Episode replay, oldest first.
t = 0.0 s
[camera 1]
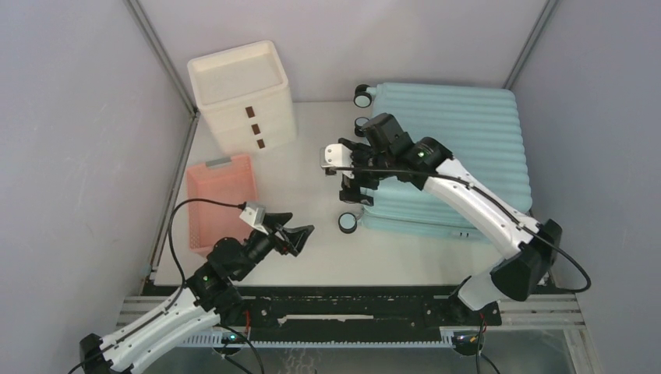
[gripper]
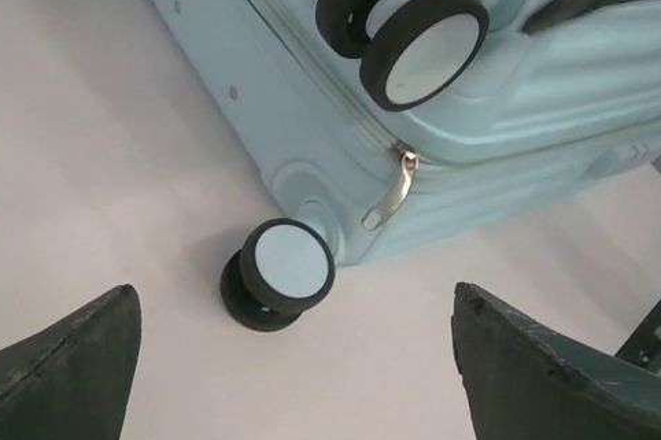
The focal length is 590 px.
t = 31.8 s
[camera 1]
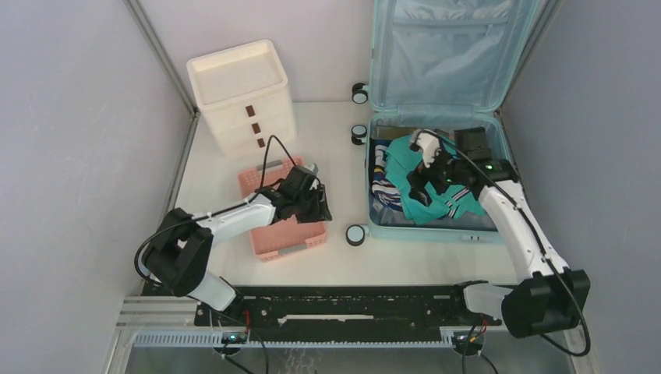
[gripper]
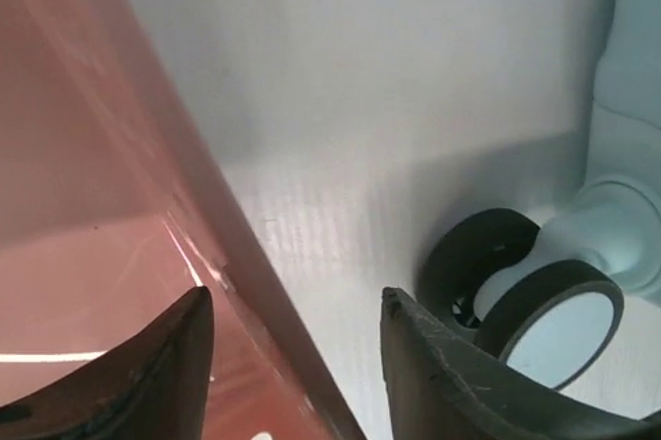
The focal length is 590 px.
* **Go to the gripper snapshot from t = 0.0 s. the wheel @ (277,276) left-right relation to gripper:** Left
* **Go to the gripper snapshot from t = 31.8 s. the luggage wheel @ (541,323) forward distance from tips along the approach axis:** 1.3 cm
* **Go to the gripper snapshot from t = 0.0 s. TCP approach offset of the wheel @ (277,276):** 10.3 cm
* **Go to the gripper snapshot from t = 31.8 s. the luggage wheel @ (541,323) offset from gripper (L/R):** 7.7 cm right
